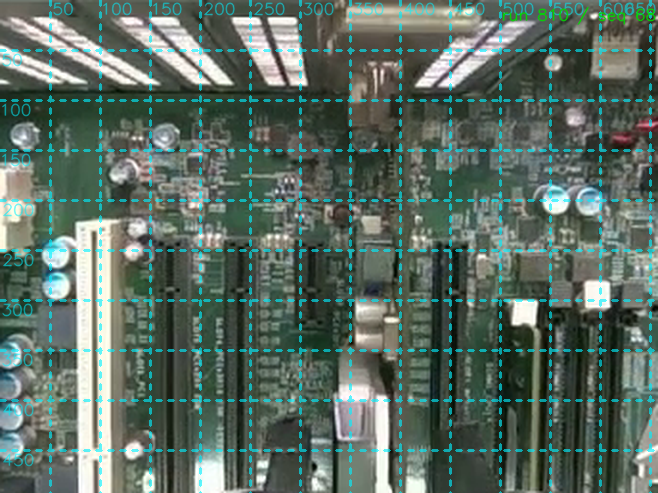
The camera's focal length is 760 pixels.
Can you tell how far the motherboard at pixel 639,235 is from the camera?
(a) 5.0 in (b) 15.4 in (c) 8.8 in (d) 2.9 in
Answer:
c
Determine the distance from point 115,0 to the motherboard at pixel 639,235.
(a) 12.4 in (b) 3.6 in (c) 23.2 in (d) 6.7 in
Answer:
d
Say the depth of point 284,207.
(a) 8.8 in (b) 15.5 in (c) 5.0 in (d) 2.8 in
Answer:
a
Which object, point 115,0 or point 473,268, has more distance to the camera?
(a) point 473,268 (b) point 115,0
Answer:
a
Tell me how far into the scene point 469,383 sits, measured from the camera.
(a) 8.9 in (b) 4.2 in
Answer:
a
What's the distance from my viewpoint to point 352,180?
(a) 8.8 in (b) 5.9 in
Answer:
a
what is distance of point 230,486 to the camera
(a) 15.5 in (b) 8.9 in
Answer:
b
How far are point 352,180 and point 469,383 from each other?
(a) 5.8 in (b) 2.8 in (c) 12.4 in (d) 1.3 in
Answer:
b
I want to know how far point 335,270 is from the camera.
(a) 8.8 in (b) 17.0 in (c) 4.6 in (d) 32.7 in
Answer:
a
